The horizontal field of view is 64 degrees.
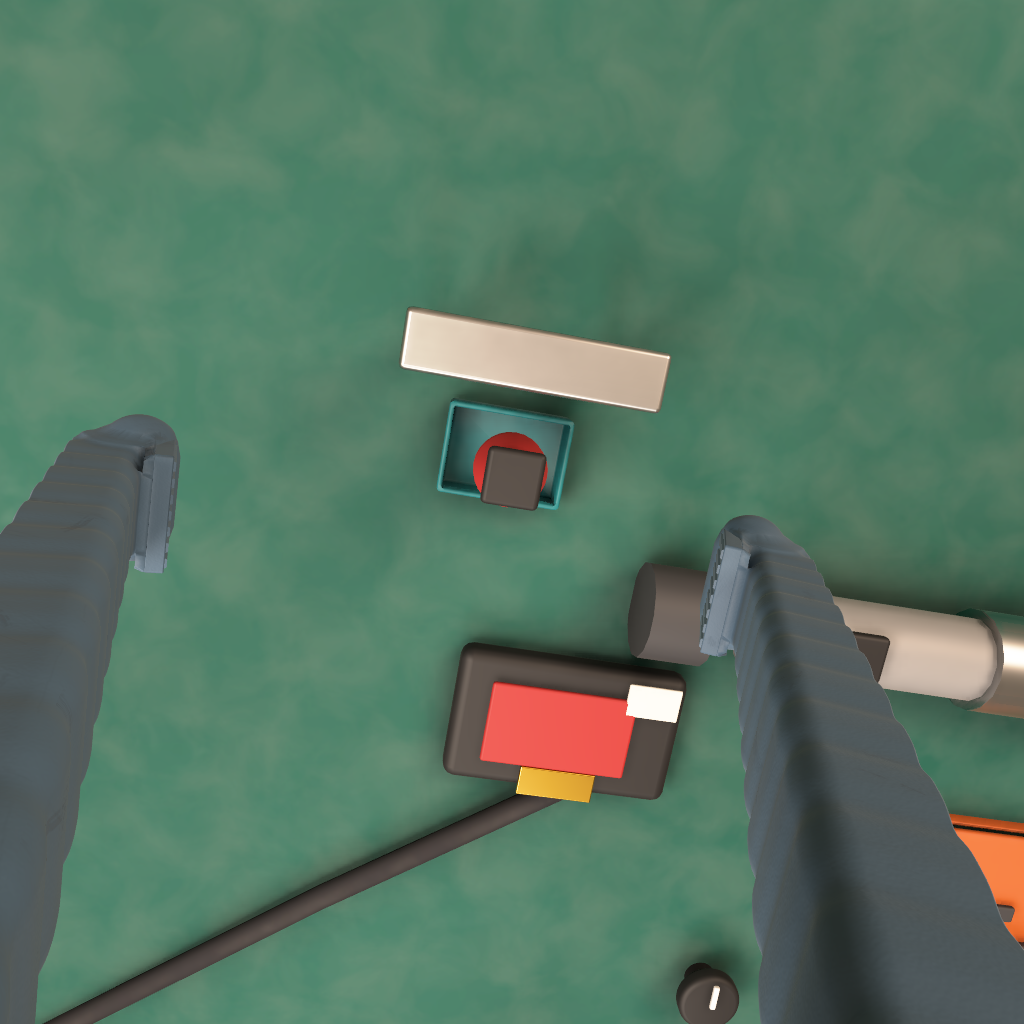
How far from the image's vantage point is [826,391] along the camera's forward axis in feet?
1.70

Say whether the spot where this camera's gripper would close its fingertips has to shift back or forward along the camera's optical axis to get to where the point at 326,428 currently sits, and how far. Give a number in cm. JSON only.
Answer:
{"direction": "forward", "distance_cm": 20.2}

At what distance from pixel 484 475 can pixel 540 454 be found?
30mm

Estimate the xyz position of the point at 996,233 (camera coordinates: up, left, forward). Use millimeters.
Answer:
(170, -297, 503)

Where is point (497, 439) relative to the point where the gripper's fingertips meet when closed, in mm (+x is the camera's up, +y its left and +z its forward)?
(45, -15, 133)

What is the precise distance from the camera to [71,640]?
12.5 centimetres

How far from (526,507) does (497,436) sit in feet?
0.14

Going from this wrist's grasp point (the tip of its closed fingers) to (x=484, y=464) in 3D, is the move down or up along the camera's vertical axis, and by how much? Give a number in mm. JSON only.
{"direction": "up", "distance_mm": 31}

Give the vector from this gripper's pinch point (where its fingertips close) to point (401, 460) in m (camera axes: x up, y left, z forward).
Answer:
(0.038, 0.046, 0.209)

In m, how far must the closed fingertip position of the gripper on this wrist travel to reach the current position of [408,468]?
0.22

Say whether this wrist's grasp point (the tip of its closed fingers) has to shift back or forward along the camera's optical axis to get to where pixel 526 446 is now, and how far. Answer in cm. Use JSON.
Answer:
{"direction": "forward", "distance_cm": 13.1}

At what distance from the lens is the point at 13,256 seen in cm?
47.2

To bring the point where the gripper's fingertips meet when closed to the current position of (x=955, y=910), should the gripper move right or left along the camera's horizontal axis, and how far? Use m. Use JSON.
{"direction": "right", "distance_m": 0.074}

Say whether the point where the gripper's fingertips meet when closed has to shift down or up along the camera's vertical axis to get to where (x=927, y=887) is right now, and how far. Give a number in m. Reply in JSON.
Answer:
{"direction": "down", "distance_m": 0.039}

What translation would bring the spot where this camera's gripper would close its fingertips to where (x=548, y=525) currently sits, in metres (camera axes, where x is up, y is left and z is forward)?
(-0.002, -0.046, 0.224)

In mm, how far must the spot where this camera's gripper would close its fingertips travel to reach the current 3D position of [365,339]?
230

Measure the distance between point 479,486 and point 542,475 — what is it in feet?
0.13

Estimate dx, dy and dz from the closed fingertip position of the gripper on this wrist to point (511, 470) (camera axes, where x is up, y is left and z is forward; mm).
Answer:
(27, -22, 112)

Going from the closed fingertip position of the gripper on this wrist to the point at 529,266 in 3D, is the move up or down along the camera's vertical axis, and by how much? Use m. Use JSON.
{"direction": "up", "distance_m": 0.153}

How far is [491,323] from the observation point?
1.278 ft
